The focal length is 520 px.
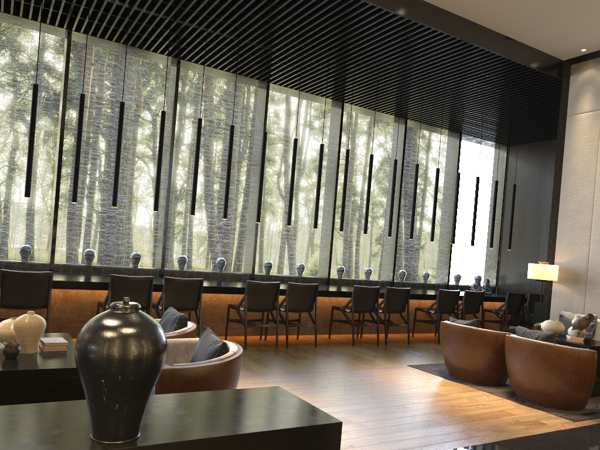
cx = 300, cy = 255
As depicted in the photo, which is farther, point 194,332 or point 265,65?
point 265,65

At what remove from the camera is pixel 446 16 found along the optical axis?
6.09 m

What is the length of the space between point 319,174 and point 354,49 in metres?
1.80

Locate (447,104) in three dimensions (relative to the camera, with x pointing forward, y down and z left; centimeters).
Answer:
(886, -258, -252)

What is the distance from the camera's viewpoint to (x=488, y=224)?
38.8ft

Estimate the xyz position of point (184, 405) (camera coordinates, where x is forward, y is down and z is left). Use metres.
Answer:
(2.24, 0.65, 0.50)

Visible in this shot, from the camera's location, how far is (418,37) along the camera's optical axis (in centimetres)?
638

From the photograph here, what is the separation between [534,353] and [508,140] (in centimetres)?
763

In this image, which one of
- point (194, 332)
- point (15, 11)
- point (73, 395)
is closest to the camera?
point (73, 395)

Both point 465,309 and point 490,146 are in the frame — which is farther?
point 490,146

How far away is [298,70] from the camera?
25.9ft

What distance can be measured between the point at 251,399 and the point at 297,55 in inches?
237

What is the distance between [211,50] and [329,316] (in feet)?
13.8

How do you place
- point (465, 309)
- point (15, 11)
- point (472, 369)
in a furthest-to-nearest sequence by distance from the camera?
point (465, 309) > point (15, 11) > point (472, 369)

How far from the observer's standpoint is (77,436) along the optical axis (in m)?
1.80

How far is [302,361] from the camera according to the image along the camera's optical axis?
583 centimetres

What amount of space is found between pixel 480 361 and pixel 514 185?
5.71 meters

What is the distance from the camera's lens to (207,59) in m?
7.78

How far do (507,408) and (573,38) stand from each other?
4826 mm

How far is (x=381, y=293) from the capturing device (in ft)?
26.0

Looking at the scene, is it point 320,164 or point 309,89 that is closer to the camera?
point 320,164

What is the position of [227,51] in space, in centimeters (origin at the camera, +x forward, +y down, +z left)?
(738, -291, 104)

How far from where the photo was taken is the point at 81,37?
7095mm
